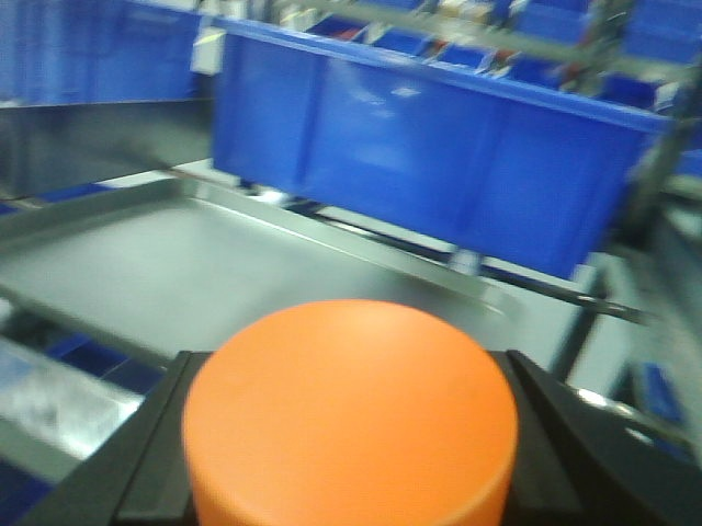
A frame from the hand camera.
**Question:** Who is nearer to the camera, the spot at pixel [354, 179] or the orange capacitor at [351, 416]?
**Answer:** orange capacitor at [351, 416]

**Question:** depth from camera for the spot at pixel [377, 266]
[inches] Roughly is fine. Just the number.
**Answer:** 19

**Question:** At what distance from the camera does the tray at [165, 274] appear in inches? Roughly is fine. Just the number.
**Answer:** 15

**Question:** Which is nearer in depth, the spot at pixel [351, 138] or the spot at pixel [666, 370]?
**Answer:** spot at pixel [666, 370]

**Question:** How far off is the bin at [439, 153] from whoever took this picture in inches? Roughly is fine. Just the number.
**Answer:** 22

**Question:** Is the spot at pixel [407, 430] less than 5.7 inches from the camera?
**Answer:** Yes

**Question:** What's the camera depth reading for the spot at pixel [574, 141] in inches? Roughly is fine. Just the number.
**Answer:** 20

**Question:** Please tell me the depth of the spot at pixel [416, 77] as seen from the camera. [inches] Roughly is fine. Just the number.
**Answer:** 21

